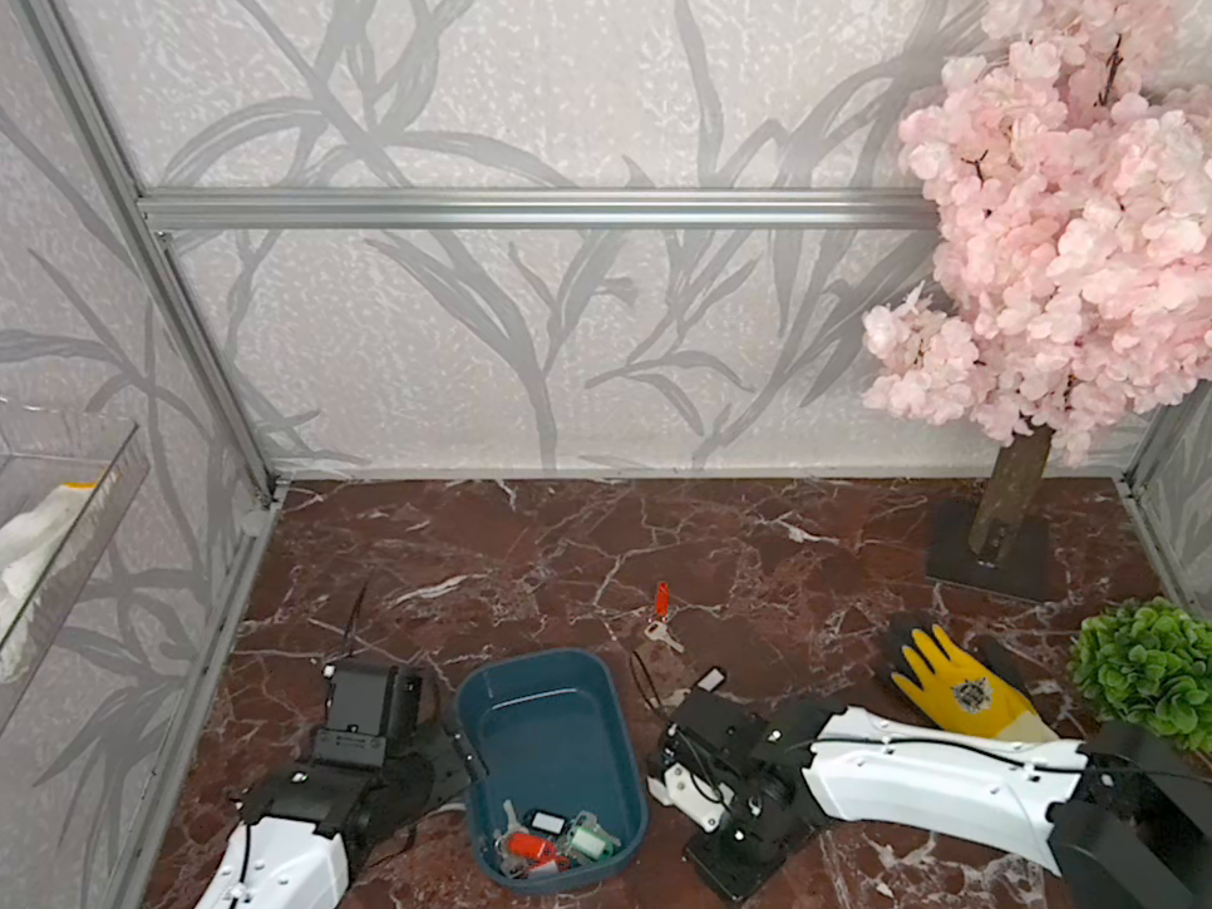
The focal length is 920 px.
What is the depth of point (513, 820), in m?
0.92
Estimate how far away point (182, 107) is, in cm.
89.7
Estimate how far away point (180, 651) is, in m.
1.09
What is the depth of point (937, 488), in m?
1.22
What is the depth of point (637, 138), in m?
0.93
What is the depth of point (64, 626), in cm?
69.4
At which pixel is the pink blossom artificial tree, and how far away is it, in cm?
(1121, 197), 62.9 cm
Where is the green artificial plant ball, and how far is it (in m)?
(1161, 661), 0.877 m
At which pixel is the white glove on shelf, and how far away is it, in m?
(0, 589), 0.644 m
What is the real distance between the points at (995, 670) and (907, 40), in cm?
63.6
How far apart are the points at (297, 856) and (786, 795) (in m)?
0.32
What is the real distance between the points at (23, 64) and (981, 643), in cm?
110.4
